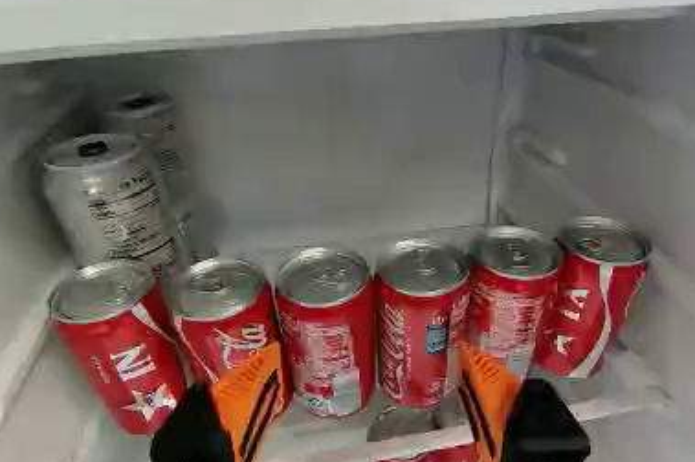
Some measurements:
Operator: What does the red can measure lengthwise? Roughly is fine.
Robot: 11 cm.
Operator: Planning a pinch grasp on the red can: how wide is it? Roughly is fine.
Robot: 5 cm.
Operator: Report the depth value at the red can. Roughly is fine.
Robot: 24 cm.
